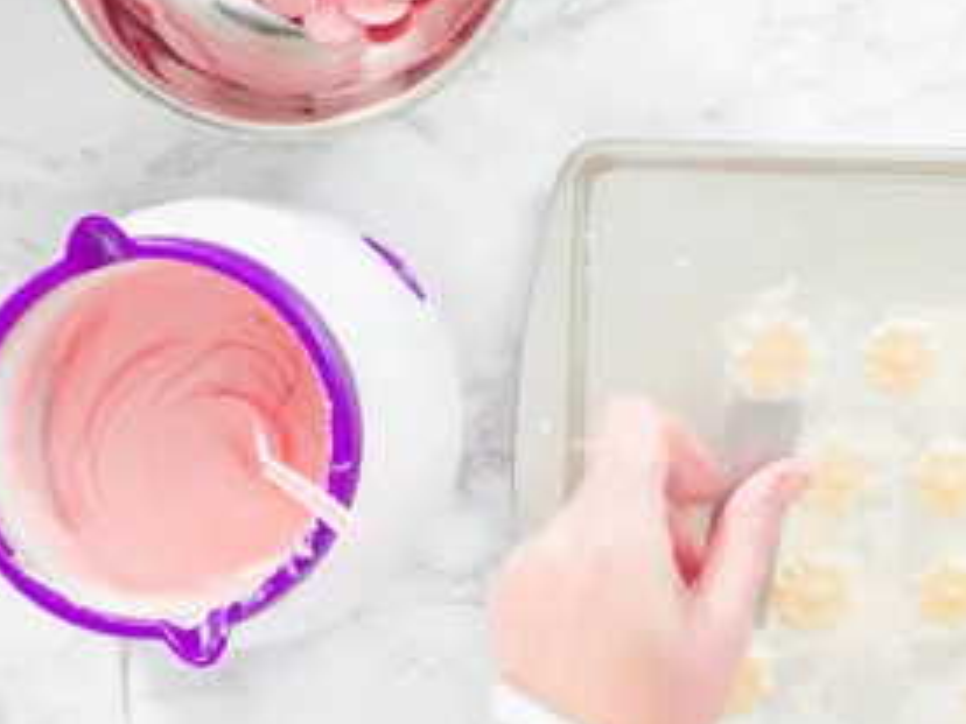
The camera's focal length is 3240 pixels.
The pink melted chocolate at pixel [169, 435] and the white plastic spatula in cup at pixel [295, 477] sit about 0.071 m from each other.
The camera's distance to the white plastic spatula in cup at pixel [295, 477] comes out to 1.131 m.
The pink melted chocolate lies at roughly 1.175 m from the camera.
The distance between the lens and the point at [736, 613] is 1.195 m.
